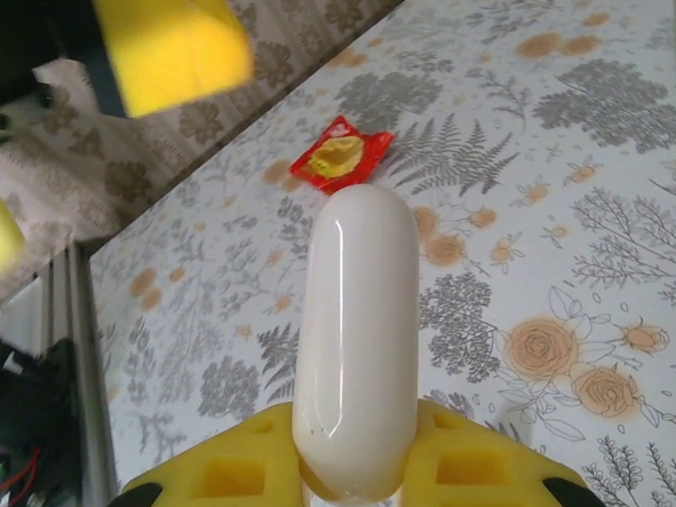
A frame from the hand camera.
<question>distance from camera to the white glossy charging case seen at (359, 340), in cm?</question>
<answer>7.2</answer>
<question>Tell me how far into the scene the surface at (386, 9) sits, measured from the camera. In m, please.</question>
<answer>0.728</answer>
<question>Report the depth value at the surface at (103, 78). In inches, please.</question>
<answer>6.2</answer>
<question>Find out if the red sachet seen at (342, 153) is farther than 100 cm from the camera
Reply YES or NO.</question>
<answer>NO</answer>
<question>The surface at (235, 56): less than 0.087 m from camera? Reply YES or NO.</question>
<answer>NO</answer>
